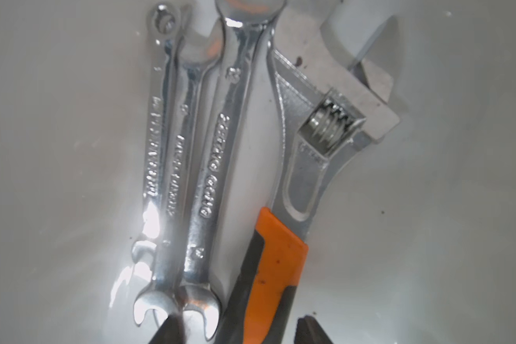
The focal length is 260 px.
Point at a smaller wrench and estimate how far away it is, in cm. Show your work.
Pixel: (199, 53)
Opposite edges: (155, 319), (200, 36)
Size in pixels = √((200 − 155)² + (319 − 36)²) = 287 px
Physical size ≈ 12.1 cm
Distance = focal length × physical size ÷ size in pixels = 260 × 12.1 ÷ 287 = 11.0 cm
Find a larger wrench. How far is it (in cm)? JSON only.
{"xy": [248, 12], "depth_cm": 10.0}
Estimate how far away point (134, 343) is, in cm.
13.4
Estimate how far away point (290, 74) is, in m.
0.104
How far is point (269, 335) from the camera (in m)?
0.124
